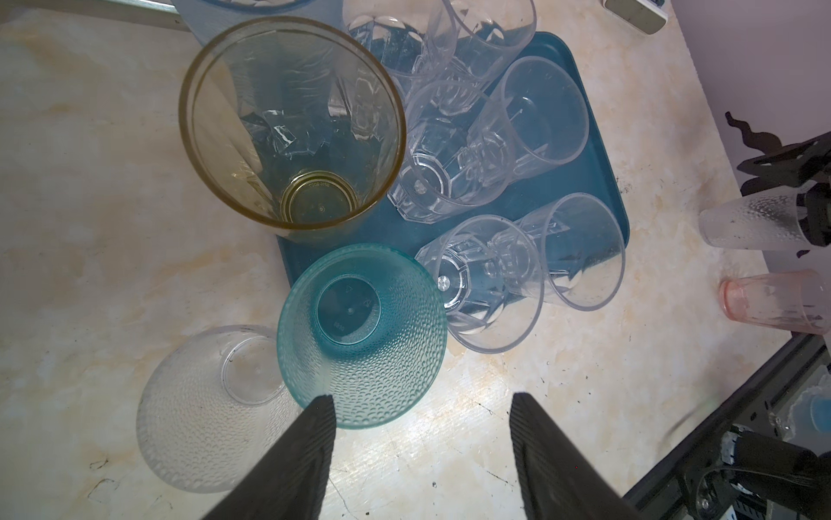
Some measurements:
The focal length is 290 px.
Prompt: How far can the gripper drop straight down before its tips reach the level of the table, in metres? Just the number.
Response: 0.159

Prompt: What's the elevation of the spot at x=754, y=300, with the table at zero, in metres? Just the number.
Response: 0.034

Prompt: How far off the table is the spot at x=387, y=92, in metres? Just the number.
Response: 0.142

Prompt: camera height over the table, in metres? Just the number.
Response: 0.255

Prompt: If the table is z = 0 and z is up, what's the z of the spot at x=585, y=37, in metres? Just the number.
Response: 0.000

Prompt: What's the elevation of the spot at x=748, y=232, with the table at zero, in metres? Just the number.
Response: 0.043

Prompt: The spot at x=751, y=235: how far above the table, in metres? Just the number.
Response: 0.045

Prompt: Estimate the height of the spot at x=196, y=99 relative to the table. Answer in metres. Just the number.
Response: 0.138

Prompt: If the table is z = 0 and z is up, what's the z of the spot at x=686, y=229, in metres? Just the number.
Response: 0.000

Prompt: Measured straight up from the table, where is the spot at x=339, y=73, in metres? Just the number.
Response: 0.128

